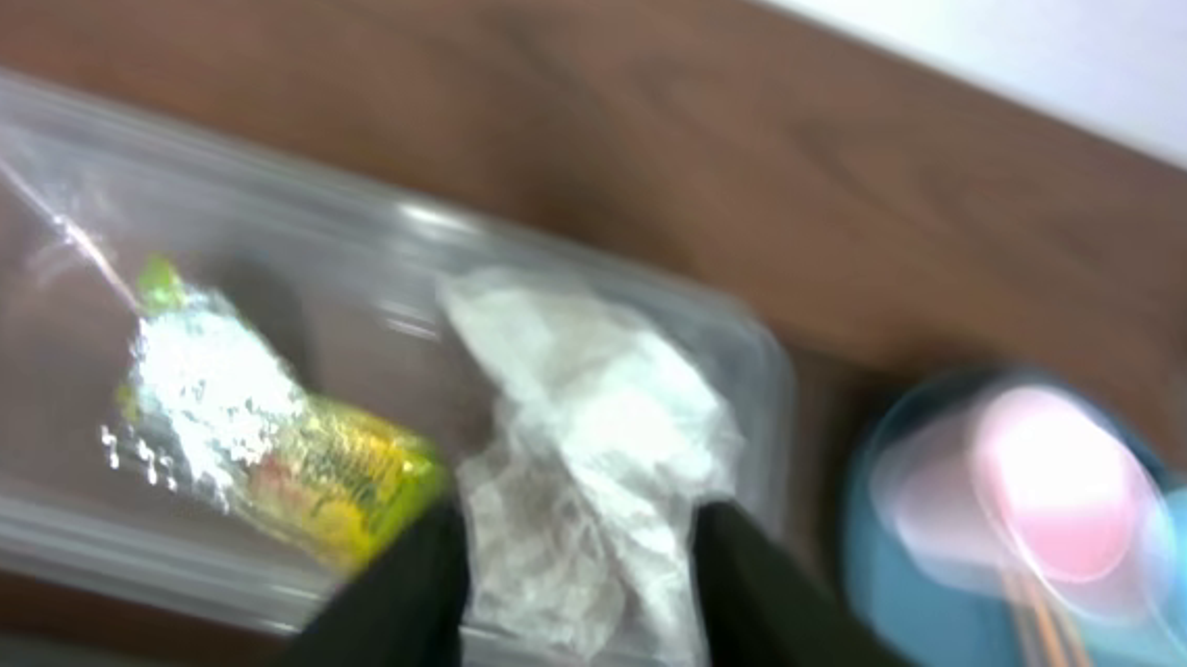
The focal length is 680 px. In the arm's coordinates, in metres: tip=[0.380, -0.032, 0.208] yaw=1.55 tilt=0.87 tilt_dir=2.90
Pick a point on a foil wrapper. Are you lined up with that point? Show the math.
Foil wrapper: at (298, 461)
Going straight down, the gripper lands at: (439, 555)
Error right in the image ≈ -0.062 m
Error up in the image ≈ 0.036 m
Image right, in the arm's axes = (cos(yaw), sin(yaw)) = (cos(1.55), sin(1.55)) = (0.021, 1.000)
Image up, in the arm's axes = (-sin(yaw), cos(yaw)) = (-1.000, 0.021)
Move = error right × image right + error up × image up = -0.062 × (0.021, 1.000) + 0.036 × (-1.000, 0.021) = (-0.037, -0.061) m
New position = tip + move = (0.380, -0.032) + (-0.037, -0.061) = (0.343, -0.093) m
Length of the move = √((-0.037)² + (-0.061)²) = 0.071 m
Lined up (within 0.02 m)? 0.071 ≥ 0.02, so no
